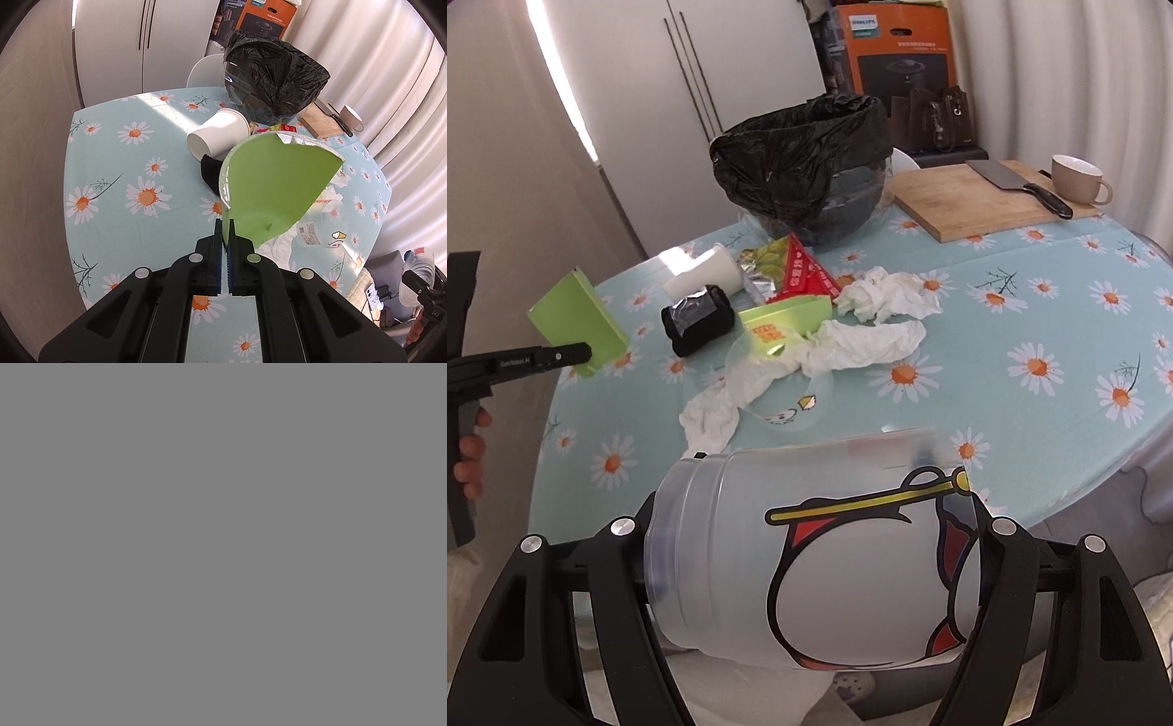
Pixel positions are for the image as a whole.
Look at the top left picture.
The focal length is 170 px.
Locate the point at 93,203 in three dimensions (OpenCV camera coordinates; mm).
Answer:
(-185, 32, 193)

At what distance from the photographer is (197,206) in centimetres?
23.9

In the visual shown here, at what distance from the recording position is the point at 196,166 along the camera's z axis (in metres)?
0.276

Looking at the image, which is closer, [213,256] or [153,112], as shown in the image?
[213,256]

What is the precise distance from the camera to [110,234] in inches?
7.15

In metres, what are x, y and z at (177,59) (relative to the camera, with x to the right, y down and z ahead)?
(-0.354, -0.942, 1.049)

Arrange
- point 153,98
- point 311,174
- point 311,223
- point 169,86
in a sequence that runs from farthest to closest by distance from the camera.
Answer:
point 169,86, point 153,98, point 311,223, point 311,174

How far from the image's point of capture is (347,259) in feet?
0.817

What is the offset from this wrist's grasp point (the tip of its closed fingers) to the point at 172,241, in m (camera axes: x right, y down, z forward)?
(-0.063, 0.041, 0.073)

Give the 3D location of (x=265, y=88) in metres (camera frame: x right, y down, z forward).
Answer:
(0.076, -0.166, 0.272)

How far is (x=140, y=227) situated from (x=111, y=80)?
4.193ft

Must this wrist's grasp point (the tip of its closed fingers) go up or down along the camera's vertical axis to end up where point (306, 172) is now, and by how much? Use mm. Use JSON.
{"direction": "up", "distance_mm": 42}

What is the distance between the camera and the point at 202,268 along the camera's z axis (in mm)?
73

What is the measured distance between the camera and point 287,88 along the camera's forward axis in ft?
0.878

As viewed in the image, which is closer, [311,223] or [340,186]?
[311,223]

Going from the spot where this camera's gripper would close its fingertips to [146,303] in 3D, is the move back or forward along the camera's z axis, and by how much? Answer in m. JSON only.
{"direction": "back", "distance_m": 0.079}

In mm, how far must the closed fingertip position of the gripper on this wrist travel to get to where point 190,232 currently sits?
101

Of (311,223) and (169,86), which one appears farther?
(169,86)

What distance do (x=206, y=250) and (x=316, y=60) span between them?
1279 mm

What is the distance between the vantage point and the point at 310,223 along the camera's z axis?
8.27 inches

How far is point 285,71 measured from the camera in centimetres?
23.6

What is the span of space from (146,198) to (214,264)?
181mm

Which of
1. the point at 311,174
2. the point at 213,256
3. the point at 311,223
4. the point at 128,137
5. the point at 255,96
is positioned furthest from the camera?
the point at 255,96

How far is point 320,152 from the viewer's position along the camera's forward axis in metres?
0.123

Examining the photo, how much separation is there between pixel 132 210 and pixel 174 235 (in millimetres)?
67

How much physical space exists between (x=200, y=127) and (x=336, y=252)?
1.071 feet

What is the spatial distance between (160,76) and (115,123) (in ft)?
3.721
